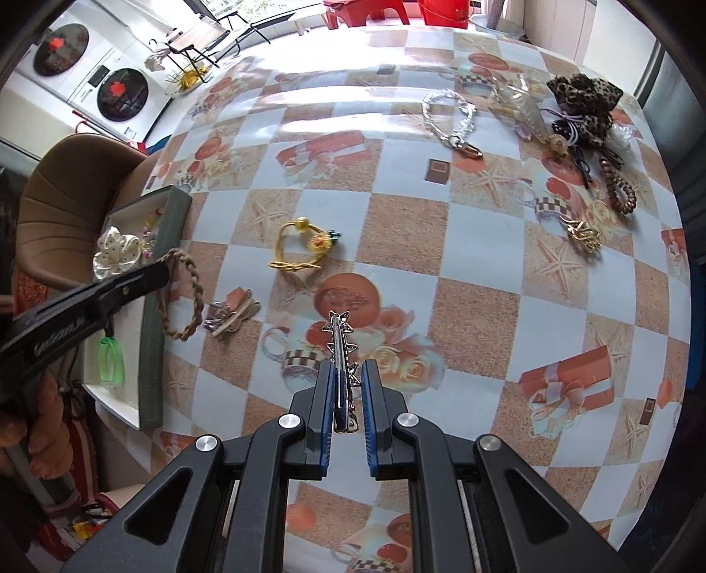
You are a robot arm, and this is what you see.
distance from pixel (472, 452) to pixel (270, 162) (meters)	0.289
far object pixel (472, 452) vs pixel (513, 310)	pixel (513, 310)
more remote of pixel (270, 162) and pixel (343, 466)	pixel (270, 162)
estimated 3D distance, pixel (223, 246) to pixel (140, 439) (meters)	0.273
